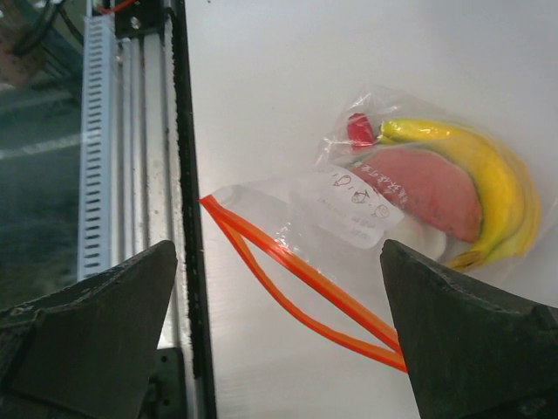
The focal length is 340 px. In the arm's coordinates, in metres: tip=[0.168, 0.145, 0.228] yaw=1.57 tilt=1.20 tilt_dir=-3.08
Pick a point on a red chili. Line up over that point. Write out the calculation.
Red chili: pixel (359, 128)
Going straight down, the gripper lands at: (297, 270)
Gap right in the image ~ 0.058 m
Gap up in the image ~ 0.163 m
Image right, in the arm's axes = (cos(yaw), sin(yaw)) = (cos(1.57), sin(1.57)) = (0.001, 1.000)
Image up, in the arm's axes = (-sin(yaw), cos(yaw)) = (-1.000, 0.001)
Move = gap right * image right + gap up * image up = 0.058 * (0.001, 1.000) + 0.163 * (-1.000, 0.001) = (-0.163, 0.058) m
New position = tip + move = (0.168, 0.145) + (-0.163, 0.058) = (0.005, 0.203) m
Length of the move = sqrt((-0.163)**2 + 0.058**2) = 0.173 m
Lined up before the move (within 0.02 m)? 0.173 >= 0.02, so no
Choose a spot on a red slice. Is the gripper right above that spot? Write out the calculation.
Red slice: pixel (415, 179)
Going straight down, the gripper lands at: (297, 270)
Gap right in the image ~ 0.103 m
Gap up in the image ~ 0.091 m
Image right, in the arm's axes = (cos(yaw), sin(yaw)) = (cos(1.57), sin(1.57)) = (0.001, 1.000)
Image up, in the arm's axes = (-sin(yaw), cos(yaw)) = (-1.000, 0.001)
Move = gap right * image right + gap up * image up = 0.103 * (0.001, 1.000) + 0.091 * (-1.000, 0.001) = (-0.091, 0.103) m
New position = tip + move = (0.168, 0.145) + (-0.091, 0.103) = (0.077, 0.248) m
Length of the move = sqrt((-0.091)**2 + 0.103**2) = 0.137 m
Lined up (within 0.02 m)? 0.137 >= 0.02, so no
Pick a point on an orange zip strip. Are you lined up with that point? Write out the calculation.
Orange zip strip: pixel (233, 224)
Going straight down, the gripper lands at: (297, 270)
Gap right in the image ~ -0.051 m
Gap up in the image ~ 0.038 m
Image right, in the arm's axes = (cos(yaw), sin(yaw)) = (cos(1.57), sin(1.57)) = (0.001, 1.000)
Image up, in the arm's axes = (-sin(yaw), cos(yaw)) = (-1.000, 0.001)
Move = gap right * image right + gap up * image up = -0.051 * (0.001, 1.000) + 0.038 * (-1.000, 0.001) = (-0.038, -0.051) m
New position = tip + move = (0.168, 0.145) + (-0.038, -0.051) = (0.130, 0.094) m
Length of the move = sqrt((-0.038)**2 + (-0.051)**2) = 0.064 m
Lined up (within 0.02 m)? 0.064 >= 0.02, so no
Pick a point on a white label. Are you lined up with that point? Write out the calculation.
White label: pixel (340, 201)
Going straight down, the gripper lands at: (297, 270)
Gap right in the image ~ 0.031 m
Gap up in the image ~ 0.052 m
Image right, in the arm's axes = (cos(yaw), sin(yaw)) = (cos(1.57), sin(1.57)) = (0.001, 1.000)
Image up, in the arm's axes = (-sin(yaw), cos(yaw)) = (-1.000, 0.001)
Move = gap right * image right + gap up * image up = 0.031 * (0.001, 1.000) + 0.052 * (-1.000, 0.001) = (-0.052, 0.031) m
New position = tip + move = (0.168, 0.145) + (-0.052, 0.031) = (0.116, 0.176) m
Length of the move = sqrt((-0.052)**2 + 0.031**2) = 0.061 m
Lined up (within 0.02 m)? 0.061 >= 0.02, so no
